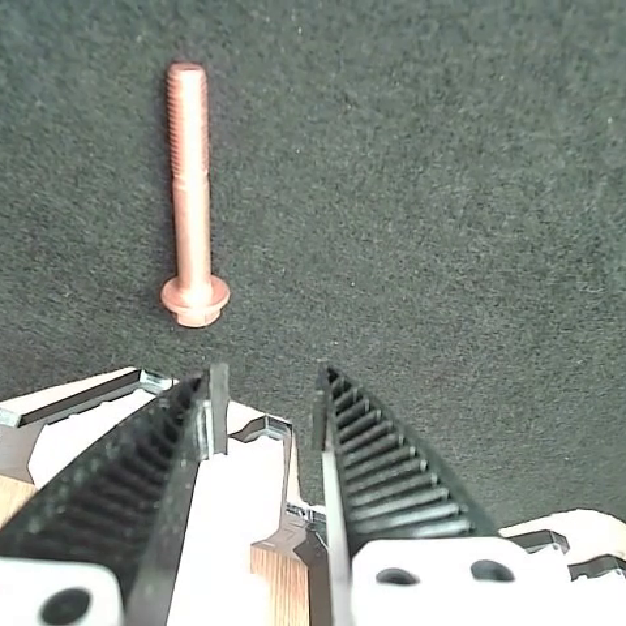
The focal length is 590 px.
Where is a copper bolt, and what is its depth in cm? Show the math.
Position in the image: (189, 196)
Edges: (195, 64), (195, 327)
Apparent size = 327 - 64 = 263 px
Physical size ≈ 7.5 cm
Depth = focal length * physical size / apparent size = 590 * 7.5 / 263 = 16.8 cm
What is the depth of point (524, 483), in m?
0.240
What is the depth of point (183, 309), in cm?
17.6
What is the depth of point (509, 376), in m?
0.204
